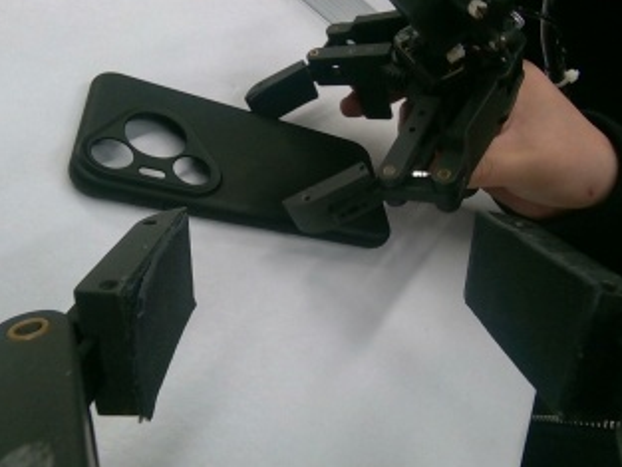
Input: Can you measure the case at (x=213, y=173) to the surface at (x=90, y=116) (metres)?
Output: approx. 0.062 m
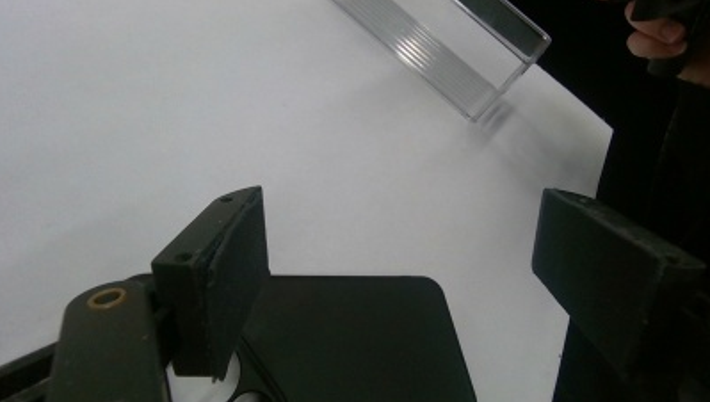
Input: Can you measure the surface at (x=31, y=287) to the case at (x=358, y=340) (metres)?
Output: approx. 0.134 m
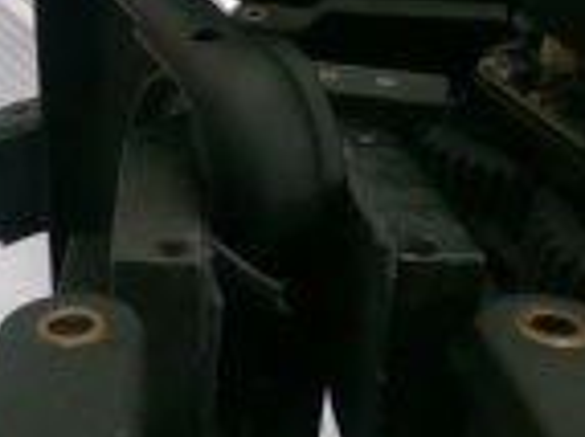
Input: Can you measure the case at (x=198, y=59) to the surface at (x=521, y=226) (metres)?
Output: approx. 0.073 m
